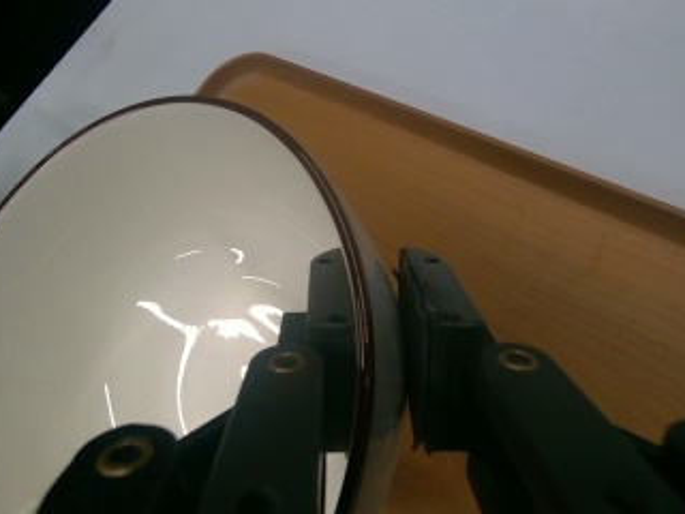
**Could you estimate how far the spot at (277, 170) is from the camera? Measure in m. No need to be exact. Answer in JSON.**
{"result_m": 0.13}

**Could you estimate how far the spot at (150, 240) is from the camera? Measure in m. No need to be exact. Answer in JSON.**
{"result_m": 0.18}

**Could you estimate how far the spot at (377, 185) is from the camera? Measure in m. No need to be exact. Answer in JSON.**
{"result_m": 0.24}

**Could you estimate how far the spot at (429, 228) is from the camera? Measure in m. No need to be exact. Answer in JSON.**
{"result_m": 0.22}

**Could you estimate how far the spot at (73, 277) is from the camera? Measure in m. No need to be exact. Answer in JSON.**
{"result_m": 0.17}

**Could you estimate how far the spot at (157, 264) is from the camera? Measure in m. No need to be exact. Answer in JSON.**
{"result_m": 0.18}

